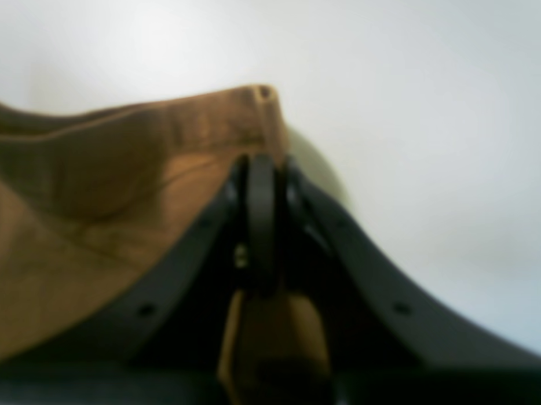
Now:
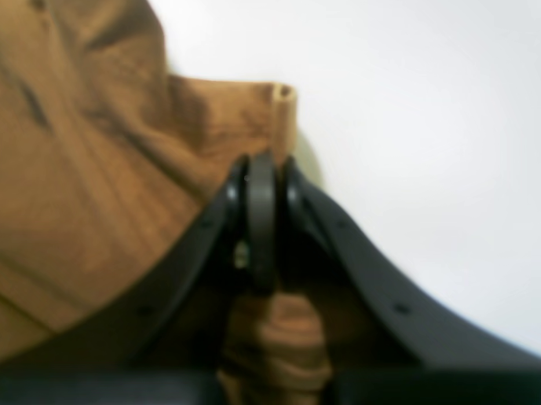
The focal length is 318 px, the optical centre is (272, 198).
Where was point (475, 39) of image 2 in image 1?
[429, 97]
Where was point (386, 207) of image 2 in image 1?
hidden
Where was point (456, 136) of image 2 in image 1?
[421, 209]
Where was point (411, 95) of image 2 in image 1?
[363, 170]
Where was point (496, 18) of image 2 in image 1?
[451, 71]
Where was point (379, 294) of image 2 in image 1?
on the gripper
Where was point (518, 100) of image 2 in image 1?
[492, 158]
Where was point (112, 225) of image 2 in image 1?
hidden
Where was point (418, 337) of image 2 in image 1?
on the gripper
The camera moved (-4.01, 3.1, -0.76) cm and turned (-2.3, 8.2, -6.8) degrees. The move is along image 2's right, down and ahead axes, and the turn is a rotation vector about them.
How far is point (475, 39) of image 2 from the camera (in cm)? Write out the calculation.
Match in image 1: (429, 97)
Lens distortion: small
Without the rotation = (429, 97) rotated by (2.3, -8.2, 6.8) degrees = (388, 105)
Shift in x = 388 - 475 = -87 px
Pixels from centre = 388 - 272 = 116 px
Depth = (focal length * move right - pixels from centre * move ahead) / shift = (318 * (-4.01) - 116 * (-0.76)) / (-87) = (-1275.18 - (-88.16)) / (-87) = -1187.02 / (-87) = 13.6 cm
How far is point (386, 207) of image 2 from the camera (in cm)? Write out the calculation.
Match in image 1: hidden, so can't triangulate
Depth by eye ≈ 13.4 cm
